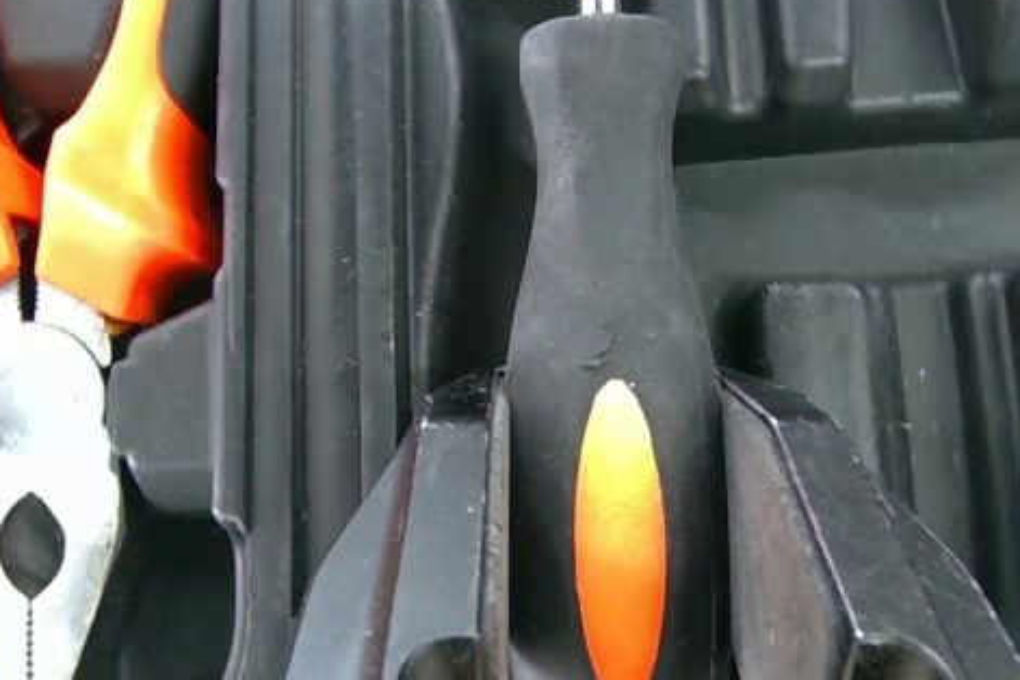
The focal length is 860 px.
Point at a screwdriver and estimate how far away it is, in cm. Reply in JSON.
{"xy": [616, 484], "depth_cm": 7.6}
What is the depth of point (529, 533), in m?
0.08
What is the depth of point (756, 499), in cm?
7.3
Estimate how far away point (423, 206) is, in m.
0.10
